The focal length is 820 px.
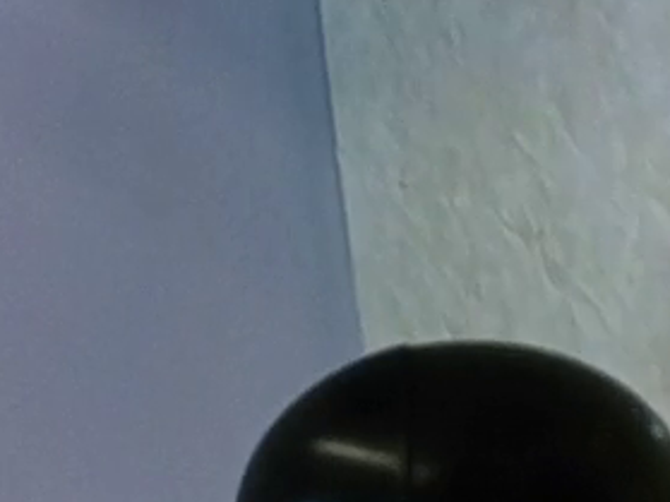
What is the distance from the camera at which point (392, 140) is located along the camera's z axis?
19.94 inches

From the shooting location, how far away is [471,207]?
0.442 m

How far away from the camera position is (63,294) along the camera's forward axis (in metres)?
0.527

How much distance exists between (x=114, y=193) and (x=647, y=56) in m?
0.362

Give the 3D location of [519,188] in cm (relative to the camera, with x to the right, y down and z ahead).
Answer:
(9.2, -3.1, 40.0)

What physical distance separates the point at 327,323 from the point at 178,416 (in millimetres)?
130

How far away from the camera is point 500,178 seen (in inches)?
16.23

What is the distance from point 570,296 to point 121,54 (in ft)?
1.124

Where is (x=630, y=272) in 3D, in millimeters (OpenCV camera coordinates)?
(128, 10, 338)

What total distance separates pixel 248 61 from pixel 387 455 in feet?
1.756

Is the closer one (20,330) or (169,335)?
(20,330)

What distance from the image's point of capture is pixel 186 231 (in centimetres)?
56.1

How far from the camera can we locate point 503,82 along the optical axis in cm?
39.7

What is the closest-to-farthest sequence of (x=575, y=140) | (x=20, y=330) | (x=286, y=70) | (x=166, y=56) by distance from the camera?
(x=575, y=140) → (x=20, y=330) → (x=166, y=56) → (x=286, y=70)

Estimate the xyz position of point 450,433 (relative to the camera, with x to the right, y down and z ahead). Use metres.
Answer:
(0.009, 0.015, 0.067)

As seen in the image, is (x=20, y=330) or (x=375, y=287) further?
(x=375, y=287)

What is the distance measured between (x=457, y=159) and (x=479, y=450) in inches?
15.40

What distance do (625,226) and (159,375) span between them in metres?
0.343

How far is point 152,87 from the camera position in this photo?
547 millimetres

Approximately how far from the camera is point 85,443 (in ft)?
1.750

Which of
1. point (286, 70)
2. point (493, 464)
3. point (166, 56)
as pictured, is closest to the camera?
point (493, 464)

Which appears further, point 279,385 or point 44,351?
point 279,385

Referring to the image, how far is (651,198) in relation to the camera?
319 millimetres
